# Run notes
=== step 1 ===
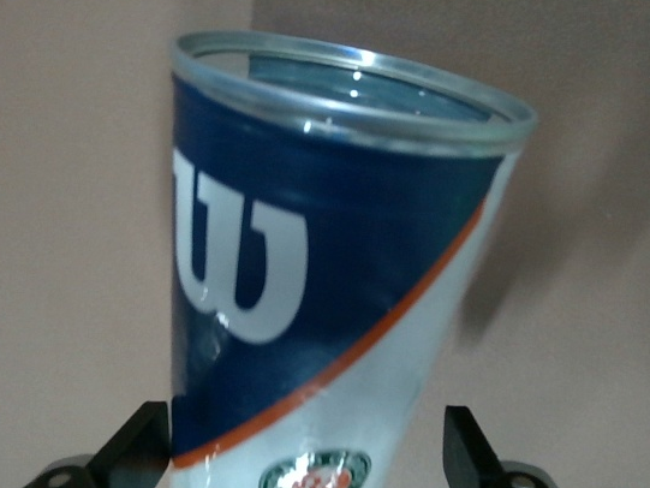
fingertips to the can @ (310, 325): 8.3 centimetres
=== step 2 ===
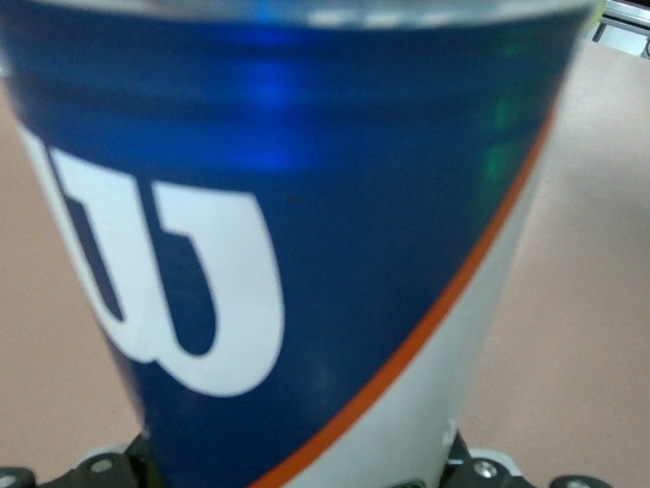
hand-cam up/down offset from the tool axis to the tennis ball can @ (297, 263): 6.9 centimetres up
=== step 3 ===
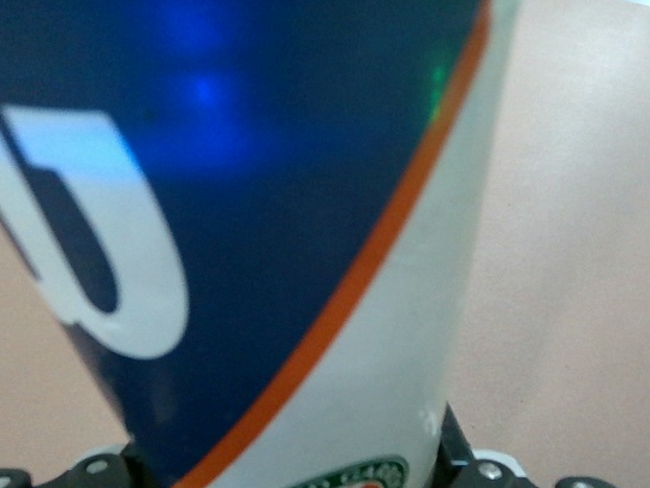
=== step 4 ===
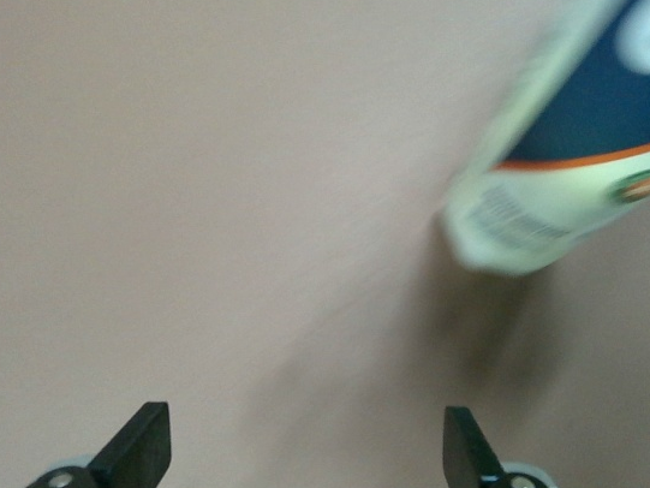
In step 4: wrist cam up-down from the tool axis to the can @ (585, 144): 10.1 centimetres up
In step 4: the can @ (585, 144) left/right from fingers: 9.9 centimetres to the right
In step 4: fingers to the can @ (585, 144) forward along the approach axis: 0.9 centimetres
